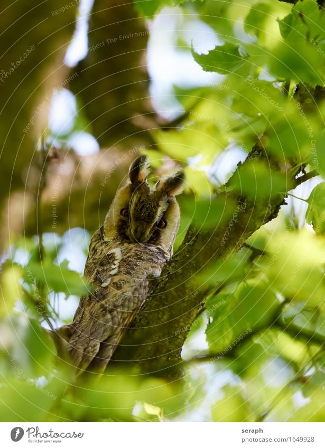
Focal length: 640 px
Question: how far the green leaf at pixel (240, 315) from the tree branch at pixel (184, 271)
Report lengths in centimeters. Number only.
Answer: 11.0

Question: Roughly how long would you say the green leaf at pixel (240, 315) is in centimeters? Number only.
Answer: 9.9

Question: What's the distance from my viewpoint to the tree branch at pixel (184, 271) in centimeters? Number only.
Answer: 69.6

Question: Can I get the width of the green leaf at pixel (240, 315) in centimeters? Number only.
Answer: 5.8

